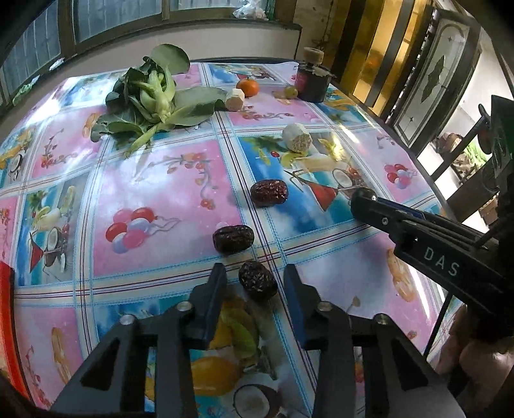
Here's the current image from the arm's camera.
From this view, does the wrinkled dark date appear wider than 4 centimeters?
[a] Yes [b] No
b
Camera-relative depth: does the small green fruit at pixel x=290, y=91 move closer or farther to get to the wrinkled dark date?
[a] farther [b] closer
b
versus the dark pot at pixel x=312, y=81, is the wrinkled dark date farther or closer in camera depth?
[a] farther [b] closer
b
Express, in the camera's frame, the shift needed to bring the wrinkled dark date at pixel x=257, y=280 to the location of the tangerine at pixel x=247, y=87: left/right, up/down, forward/back.
[a] 1 centimeter to the left, 21 centimeters up and 12 centimeters forward [b] 1 centimeter to the left, 21 centimeters down and 12 centimeters forward
a
Image-space vertical direction needed to move the wrinkled dark date onto the small green fruit at pixel x=290, y=91: up or down?
[a] up [b] down
a
If the robot picked up the wrinkled dark date and carried it over to the dark pot at pixel x=312, y=81, would it move up or down in the image?
[a] down [b] up
b
